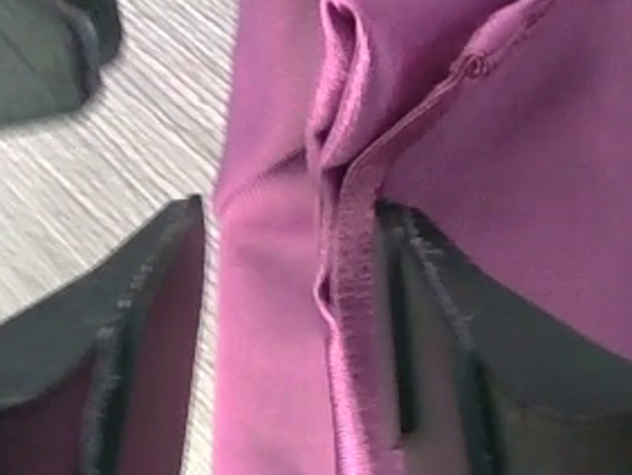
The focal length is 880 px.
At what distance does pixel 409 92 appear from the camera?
0.137 meters

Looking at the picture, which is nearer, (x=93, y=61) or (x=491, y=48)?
(x=93, y=61)

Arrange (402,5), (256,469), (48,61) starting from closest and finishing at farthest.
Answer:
(48,61)
(402,5)
(256,469)

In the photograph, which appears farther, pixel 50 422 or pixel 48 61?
pixel 48 61

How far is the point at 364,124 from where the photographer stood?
0.446ft

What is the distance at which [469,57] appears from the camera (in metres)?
0.137

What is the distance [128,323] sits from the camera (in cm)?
9.3

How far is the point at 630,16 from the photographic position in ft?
0.476

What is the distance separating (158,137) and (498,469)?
0.175 meters

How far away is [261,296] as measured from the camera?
0.663ft

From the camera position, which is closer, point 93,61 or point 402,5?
point 93,61

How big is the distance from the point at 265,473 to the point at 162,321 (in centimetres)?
11.4

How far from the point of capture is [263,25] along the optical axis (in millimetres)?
189

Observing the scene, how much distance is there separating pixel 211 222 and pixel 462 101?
9.1cm

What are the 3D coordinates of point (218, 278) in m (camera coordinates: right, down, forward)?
(-0.023, 0.009, 0.210)

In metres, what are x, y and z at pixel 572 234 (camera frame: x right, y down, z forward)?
(0.045, -0.001, 0.155)

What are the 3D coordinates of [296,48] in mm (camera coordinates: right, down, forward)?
(-4, -40, 183)

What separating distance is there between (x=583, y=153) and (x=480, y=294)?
0.199 ft

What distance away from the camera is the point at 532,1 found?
5.27 inches

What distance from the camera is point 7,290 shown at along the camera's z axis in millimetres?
279

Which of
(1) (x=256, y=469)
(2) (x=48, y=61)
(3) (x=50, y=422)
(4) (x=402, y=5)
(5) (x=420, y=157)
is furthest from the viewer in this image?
(1) (x=256, y=469)

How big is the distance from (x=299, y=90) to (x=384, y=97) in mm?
52

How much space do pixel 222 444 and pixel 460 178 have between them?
0.099 meters
